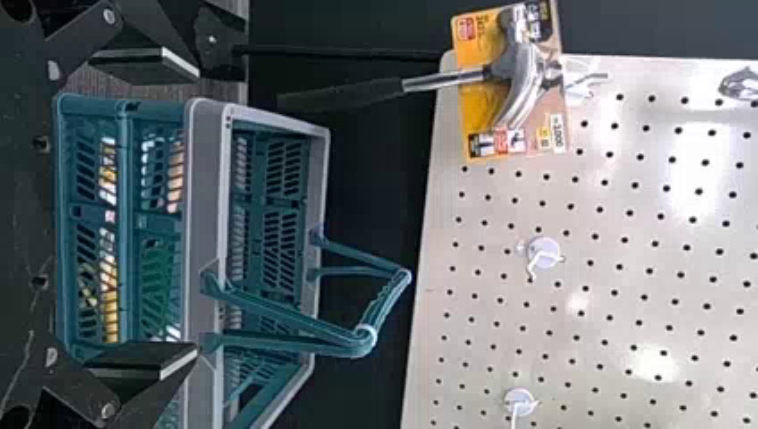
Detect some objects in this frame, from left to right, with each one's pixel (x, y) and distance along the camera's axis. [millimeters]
- white pegboard hook: [519, 403], 449 mm
- claw hammer: [522, 65], 325 mm
- white pegboard hook: [542, 252], 420 mm
- white pegboard: [612, 279], 412 mm

